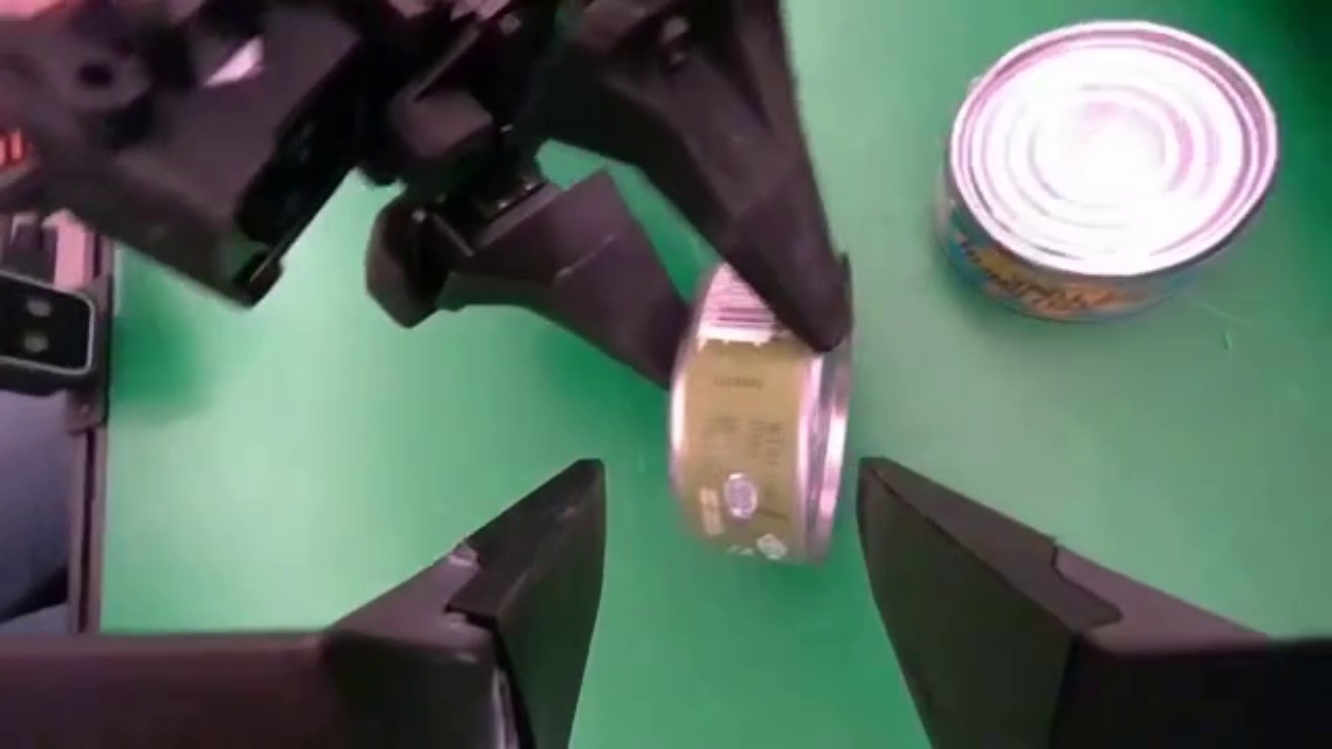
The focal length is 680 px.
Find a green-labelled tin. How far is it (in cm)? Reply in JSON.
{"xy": [760, 427], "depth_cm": 14.8}
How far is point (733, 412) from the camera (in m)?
0.150
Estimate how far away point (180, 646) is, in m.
0.035
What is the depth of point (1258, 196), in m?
0.176
